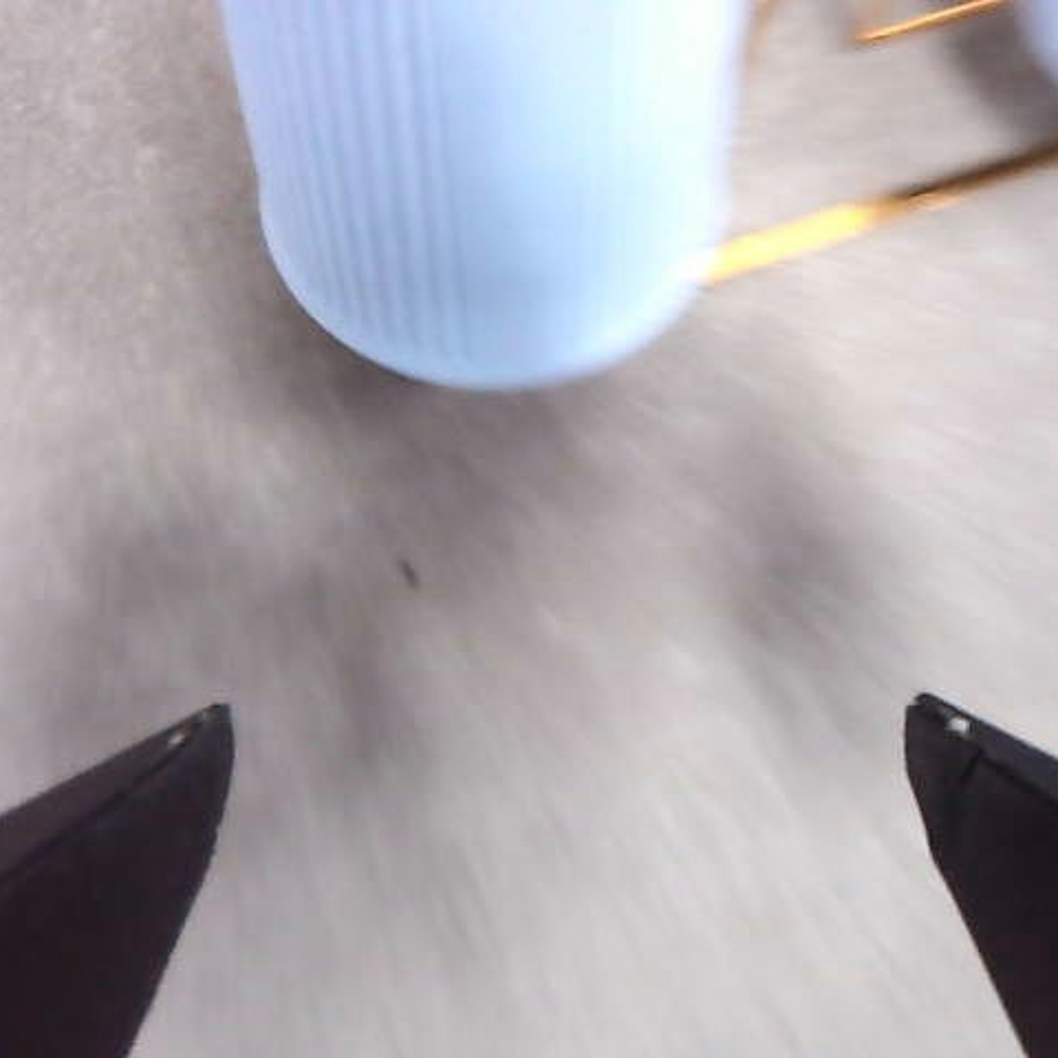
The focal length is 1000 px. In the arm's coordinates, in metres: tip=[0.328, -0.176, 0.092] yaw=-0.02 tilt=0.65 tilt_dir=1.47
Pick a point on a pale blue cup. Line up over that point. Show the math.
Pale blue cup: pixel (490, 175)
Where the gripper would land: (550, 768)
Offset right in the image: about -0.011 m
Offset up in the image: about 0.074 m
Image right, in the arm's axes = (cos(yaw), sin(yaw)) = (cos(-0.02), sin(-0.02)) = (1.000, -0.020)
Image up, in the arm's axes = (-sin(yaw), cos(yaw)) = (0.020, 1.000)
Move = offset right * image right + offset up * image up = -0.011 * (1.000, -0.020) + 0.074 * (0.020, 1.000) = (-0.010, 0.074) m
New position = tip + move = (0.328, -0.176) + (-0.010, 0.074) = (0.318, -0.102) m
Distance to move = sqrt((-0.010)^2 + 0.074^2) = 0.075 m
Already lined up (within 0.02 m)? 0.075 >= 0.02, so no
